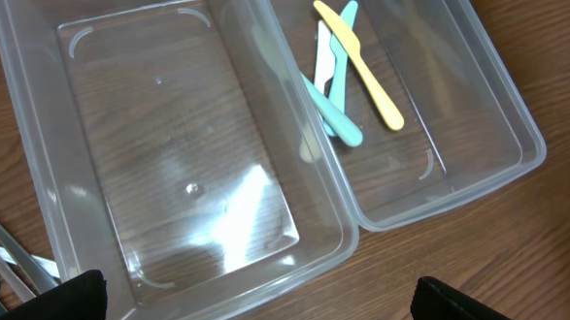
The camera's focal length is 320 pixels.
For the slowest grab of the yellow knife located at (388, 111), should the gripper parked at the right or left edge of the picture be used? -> Left.
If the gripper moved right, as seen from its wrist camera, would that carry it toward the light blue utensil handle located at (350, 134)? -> Yes.
